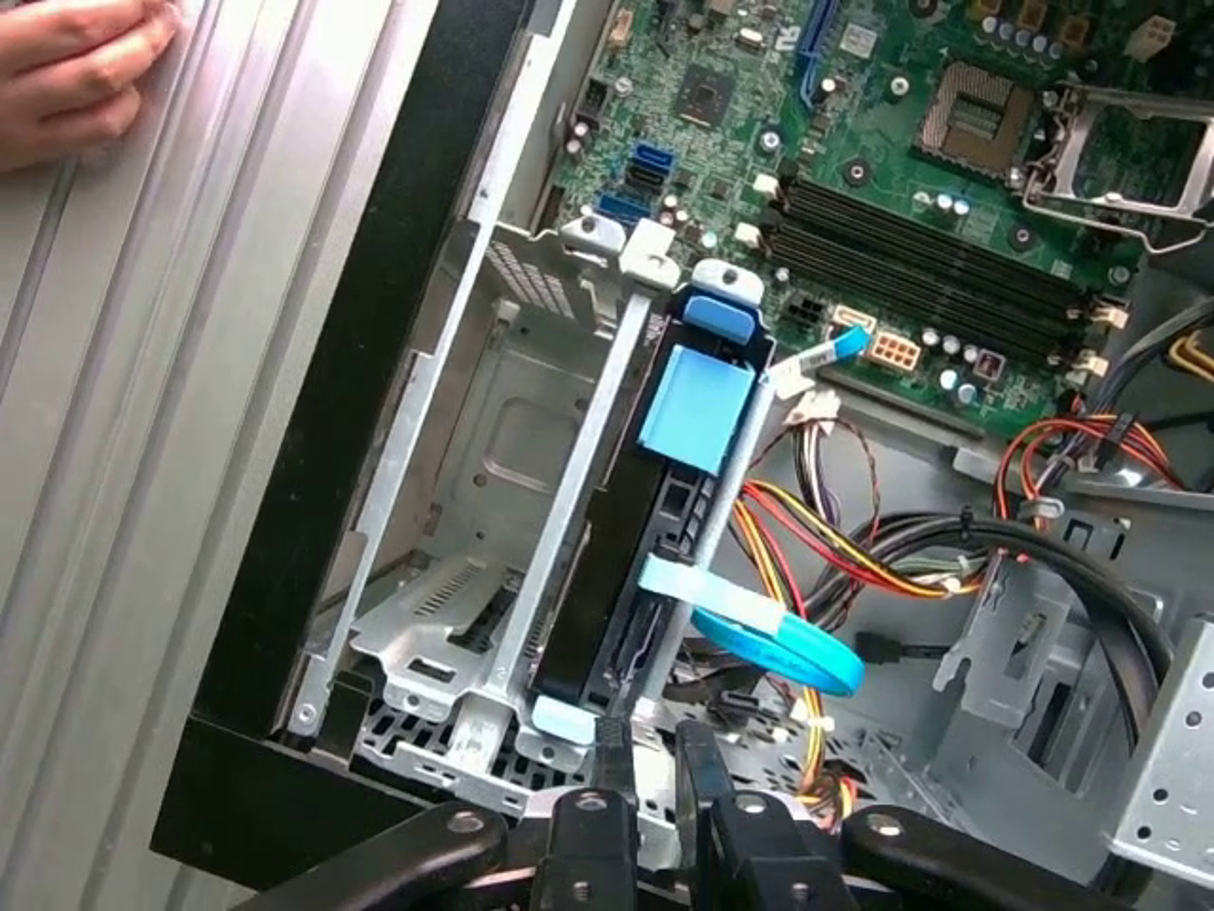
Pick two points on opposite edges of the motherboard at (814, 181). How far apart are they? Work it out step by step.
Actual size ≈ 20.8 cm
Endpoints: (566, 145), (1050, 216)
Size in pixels = √((1050 − 566)² + (216 − 145)²) = 489 px
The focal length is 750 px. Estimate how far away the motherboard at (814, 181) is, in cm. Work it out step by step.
Distance from the camera = focal length × actual size / size in pixels = 750 × 20.8 / 489 = 31.9 cm
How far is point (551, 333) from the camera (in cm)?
33.6
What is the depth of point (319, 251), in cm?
34.2
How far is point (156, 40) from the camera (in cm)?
32.3
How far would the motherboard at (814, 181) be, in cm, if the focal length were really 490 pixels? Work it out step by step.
Distance from the camera = focal length × actual size / size in pixels = 490 × 20.8 / 489 = 20.8 cm
